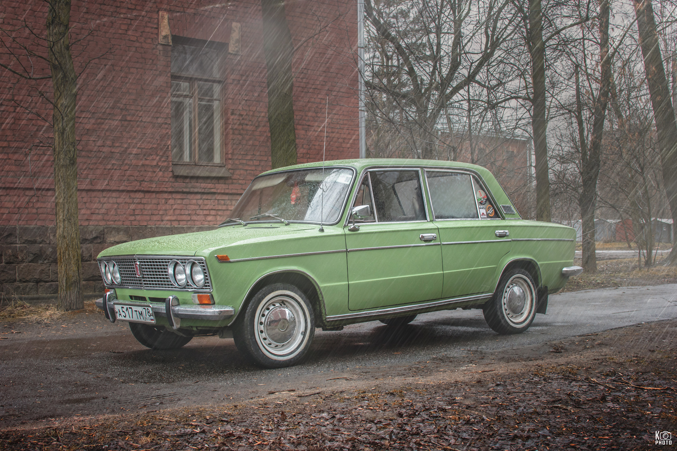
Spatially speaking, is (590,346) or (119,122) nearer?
(590,346)

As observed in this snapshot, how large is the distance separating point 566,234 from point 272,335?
13.8 ft

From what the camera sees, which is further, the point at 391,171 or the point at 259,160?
the point at 259,160

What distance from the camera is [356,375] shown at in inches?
176

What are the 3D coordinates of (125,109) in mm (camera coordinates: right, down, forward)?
(-3781, -2055, 10367)

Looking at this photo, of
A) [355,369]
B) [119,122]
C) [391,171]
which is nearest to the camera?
[355,369]

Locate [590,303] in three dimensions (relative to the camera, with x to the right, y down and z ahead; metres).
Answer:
(3.85, 1.20, 8.95)

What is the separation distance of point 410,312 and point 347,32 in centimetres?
812

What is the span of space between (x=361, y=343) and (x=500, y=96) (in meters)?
7.68

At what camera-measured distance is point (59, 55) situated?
8250 mm

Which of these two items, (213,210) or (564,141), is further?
(564,141)

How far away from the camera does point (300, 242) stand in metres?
4.91

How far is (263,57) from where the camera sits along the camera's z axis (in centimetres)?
1193

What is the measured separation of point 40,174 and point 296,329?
6642 mm

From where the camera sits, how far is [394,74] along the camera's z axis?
509 inches

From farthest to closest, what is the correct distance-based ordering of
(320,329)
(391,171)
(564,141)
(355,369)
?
(564,141)
(320,329)
(391,171)
(355,369)

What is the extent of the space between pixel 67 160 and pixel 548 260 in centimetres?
658

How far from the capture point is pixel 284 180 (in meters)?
5.87

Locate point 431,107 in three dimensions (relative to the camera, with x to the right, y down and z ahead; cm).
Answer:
(186, -237, 1169)

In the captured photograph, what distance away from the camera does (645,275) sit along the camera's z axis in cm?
1434

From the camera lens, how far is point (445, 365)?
4.80 metres

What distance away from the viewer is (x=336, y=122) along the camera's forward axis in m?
12.9

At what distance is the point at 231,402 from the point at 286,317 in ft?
4.16
